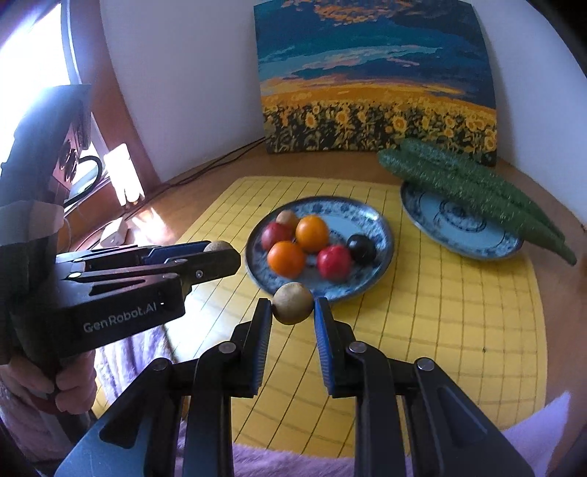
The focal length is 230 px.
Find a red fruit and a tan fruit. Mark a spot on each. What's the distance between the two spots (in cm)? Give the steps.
Red fruit: at (335, 260), depth ≈ 18.0 cm
Tan fruit: at (292, 307), depth ≈ 11.4 cm
Offset across the image ≈ 3.9 cm
Depth offset = 18.0 - 11.4 = 6.6 cm
Distance = √(offset across the image² + depth offset²) = √(3.9² + 6.6²) = 7.7 cm
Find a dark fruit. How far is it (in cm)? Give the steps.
Position in the image: (361, 247)
Edge pixels: (355, 234), (369, 264)
Span in the image = √((369 - 355)² + (264 - 234)²) = 33 px
Real span ≈ 2.9 cm
Distance from the camera = focal length × real span / span in the image = 230 × 2.9 / 33 = 20.2 cm
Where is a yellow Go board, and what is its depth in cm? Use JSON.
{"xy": [476, 317], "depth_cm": 14.1}
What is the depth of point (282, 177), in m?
0.362
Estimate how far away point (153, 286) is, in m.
0.074
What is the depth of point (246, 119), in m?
0.478
